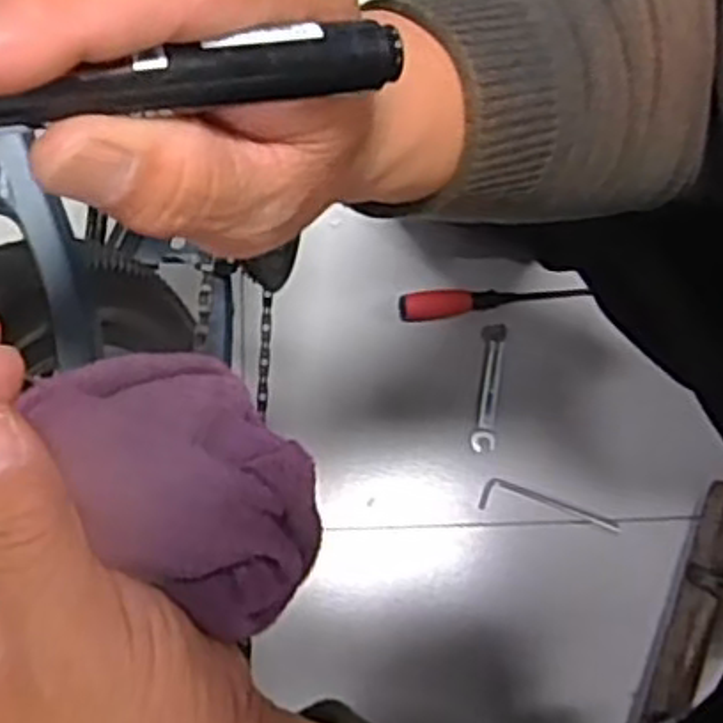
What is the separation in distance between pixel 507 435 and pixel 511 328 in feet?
0.326

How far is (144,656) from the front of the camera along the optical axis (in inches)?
9.21

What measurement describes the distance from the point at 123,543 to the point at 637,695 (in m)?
0.709

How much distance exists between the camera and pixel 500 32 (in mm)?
324

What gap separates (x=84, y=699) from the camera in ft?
0.741

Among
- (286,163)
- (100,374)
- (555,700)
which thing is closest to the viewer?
(286,163)

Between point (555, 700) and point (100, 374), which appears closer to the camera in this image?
point (100, 374)

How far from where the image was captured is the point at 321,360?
0.915 m

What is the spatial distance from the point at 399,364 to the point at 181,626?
2.250 ft

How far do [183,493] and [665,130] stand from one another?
0.230 metres

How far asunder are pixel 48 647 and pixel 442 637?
2.249ft

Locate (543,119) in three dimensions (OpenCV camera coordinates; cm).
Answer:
(6.1, -8.2, 33.5)

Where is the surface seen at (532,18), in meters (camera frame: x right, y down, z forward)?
(0.058, -0.117, 0.337)

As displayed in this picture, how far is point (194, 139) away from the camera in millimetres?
198

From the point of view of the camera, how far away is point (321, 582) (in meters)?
0.870

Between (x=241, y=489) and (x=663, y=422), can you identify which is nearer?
(x=241, y=489)

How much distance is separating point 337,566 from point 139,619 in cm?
64.9

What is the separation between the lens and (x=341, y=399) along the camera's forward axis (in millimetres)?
916

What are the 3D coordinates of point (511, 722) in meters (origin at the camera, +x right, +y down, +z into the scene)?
(0.120, 0.291, 0.857)

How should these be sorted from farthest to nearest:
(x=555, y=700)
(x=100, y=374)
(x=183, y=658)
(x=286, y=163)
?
1. (x=555, y=700)
2. (x=100, y=374)
3. (x=183, y=658)
4. (x=286, y=163)

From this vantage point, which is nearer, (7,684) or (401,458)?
(7,684)

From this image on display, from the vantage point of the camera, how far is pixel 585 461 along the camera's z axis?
3.046 ft

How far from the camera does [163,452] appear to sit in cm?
25.1
